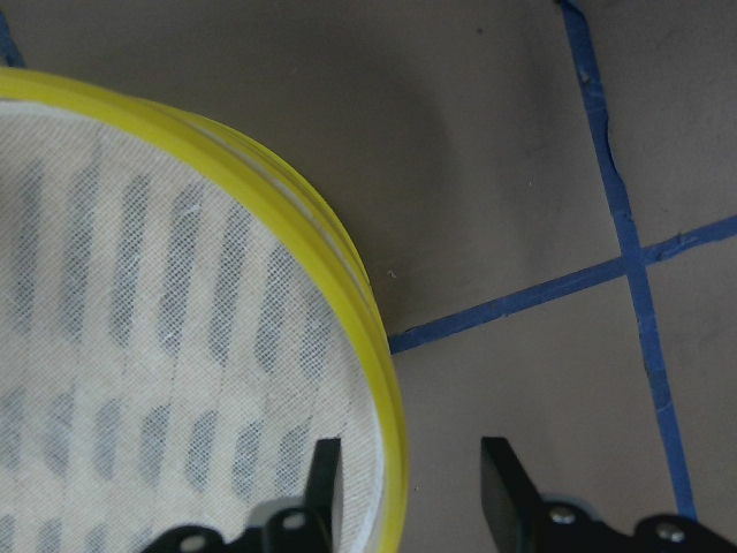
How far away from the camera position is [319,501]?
12.2 centimetres

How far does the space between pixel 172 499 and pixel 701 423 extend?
289 millimetres

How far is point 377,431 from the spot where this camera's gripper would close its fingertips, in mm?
33

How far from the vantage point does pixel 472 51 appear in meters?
0.267

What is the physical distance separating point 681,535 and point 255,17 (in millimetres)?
263

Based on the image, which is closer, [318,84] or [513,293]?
[318,84]

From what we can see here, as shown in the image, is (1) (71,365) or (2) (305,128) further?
(2) (305,128)

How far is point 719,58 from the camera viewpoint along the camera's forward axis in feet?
0.884

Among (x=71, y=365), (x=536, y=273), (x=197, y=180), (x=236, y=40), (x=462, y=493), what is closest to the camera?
(x=197, y=180)

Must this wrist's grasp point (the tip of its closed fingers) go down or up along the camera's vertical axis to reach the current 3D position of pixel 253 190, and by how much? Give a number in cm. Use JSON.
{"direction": "up", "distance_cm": 8.3}

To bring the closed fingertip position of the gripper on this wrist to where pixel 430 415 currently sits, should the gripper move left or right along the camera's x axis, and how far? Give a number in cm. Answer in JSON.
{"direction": "right", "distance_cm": 2.2}

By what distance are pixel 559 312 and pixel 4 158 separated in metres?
0.266

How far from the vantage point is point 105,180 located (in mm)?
200

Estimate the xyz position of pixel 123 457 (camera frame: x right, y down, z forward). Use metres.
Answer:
(-0.107, 0.079, 0.232)

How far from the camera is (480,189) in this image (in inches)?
11.04

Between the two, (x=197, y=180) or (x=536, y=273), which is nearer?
(x=197, y=180)

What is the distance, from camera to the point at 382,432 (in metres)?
0.182

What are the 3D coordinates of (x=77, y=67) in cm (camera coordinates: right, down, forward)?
(-14.3, -10.2, 26.1)

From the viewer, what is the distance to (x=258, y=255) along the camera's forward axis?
0.659 ft

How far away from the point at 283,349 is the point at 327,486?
87mm

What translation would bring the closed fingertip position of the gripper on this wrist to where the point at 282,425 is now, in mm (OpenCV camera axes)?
(-48, 3, 59)

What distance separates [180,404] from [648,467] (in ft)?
0.873

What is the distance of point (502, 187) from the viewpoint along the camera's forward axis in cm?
28.0

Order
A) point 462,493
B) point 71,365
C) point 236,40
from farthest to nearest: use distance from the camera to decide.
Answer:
point 462,493
point 236,40
point 71,365

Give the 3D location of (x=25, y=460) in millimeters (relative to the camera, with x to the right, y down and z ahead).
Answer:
(-152, 81, 234)

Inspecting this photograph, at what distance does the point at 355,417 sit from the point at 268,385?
37 mm

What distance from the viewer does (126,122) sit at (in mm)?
158
